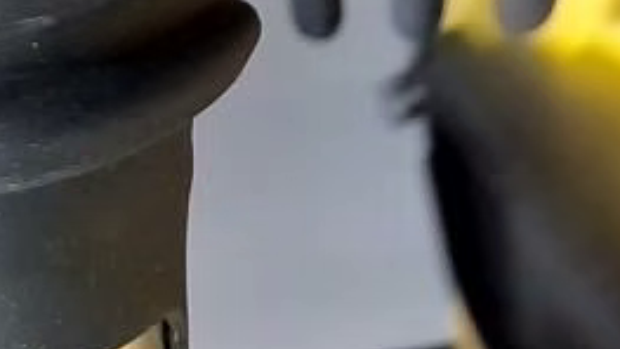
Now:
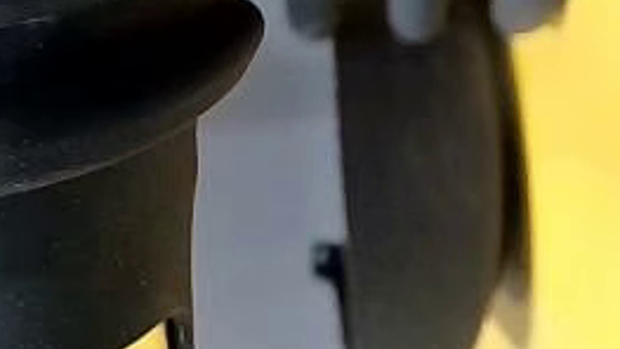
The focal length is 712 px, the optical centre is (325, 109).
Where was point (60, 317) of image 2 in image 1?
on the gripper
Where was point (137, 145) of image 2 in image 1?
on the gripper
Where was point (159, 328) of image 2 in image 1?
on the gripper
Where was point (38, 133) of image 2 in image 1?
on the gripper
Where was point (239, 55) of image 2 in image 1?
on the gripper
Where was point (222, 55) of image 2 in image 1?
on the gripper
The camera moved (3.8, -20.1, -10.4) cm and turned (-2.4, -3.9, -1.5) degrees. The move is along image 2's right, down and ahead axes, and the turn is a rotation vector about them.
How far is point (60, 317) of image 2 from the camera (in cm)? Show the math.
In image 1: it moves with the camera, so can't triangulate
Depth by eye ≈ 7.0 cm
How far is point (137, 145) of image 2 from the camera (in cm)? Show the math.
In image 1: it moves with the camera, so can't triangulate
Depth by eye ≈ 6.1 cm
